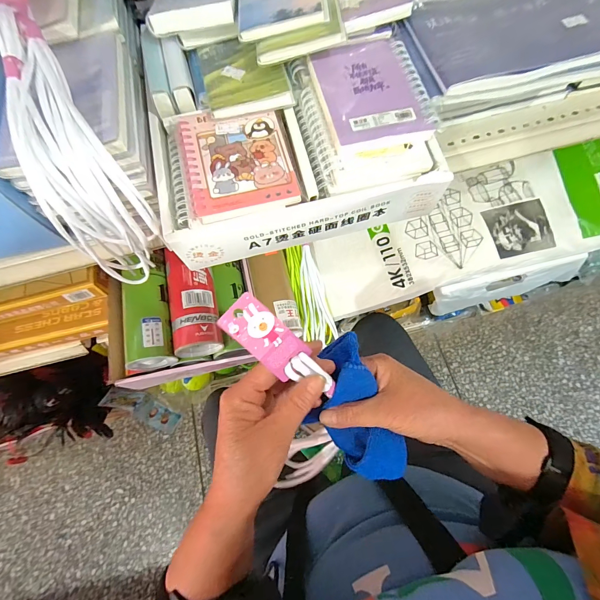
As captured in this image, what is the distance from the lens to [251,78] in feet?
0.997

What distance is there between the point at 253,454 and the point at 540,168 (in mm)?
628

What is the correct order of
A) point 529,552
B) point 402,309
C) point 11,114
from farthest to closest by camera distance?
point 402,309
point 11,114
point 529,552

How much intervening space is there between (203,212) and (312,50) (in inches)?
6.72

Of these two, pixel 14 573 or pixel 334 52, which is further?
pixel 14 573

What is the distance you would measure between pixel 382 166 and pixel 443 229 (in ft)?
0.947

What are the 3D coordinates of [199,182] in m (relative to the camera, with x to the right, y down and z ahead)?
(-0.085, -0.100, 0.279)

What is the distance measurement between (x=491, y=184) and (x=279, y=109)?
1.332ft

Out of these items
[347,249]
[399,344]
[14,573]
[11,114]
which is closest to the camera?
[11,114]

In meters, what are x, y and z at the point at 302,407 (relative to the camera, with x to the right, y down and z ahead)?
(0.002, 0.085, 0.253)

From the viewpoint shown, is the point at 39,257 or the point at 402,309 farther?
the point at 402,309

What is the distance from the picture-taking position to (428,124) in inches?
10.98

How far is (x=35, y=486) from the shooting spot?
3.140 feet

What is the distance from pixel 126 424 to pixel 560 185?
1.230 metres

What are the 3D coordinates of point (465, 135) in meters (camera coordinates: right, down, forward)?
(0.184, -0.182, 0.361)

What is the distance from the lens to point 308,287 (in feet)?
1.784

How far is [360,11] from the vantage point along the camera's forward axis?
0.295 metres

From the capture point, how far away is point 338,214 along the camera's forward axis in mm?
291

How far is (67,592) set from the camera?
0.866m

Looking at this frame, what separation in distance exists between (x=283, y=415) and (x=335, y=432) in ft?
0.215

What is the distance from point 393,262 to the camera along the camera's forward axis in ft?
1.701

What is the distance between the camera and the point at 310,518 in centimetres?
37.0

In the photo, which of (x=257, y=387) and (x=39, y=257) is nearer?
(x=257, y=387)
